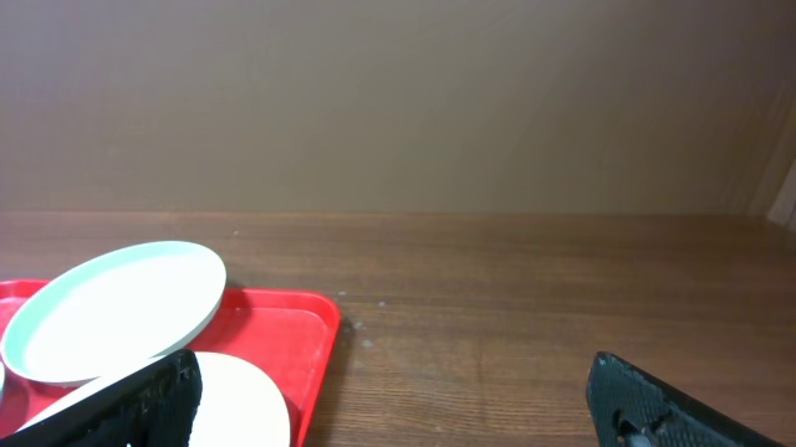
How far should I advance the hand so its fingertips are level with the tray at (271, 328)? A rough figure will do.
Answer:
238 millimetres.
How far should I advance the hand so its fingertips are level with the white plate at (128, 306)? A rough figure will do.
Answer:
261 millimetres.
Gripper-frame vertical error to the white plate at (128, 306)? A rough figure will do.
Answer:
Down: 176 millimetres.
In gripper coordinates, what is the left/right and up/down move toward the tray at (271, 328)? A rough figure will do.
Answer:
Left: 120 millimetres, then down: 184 millimetres.
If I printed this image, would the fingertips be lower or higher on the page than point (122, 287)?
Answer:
Lower.
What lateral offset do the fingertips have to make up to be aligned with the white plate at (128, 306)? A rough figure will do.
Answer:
Left: 272 millimetres.
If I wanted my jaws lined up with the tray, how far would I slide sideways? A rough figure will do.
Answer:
Left: 120 millimetres.
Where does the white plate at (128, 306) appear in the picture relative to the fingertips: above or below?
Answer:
Above.
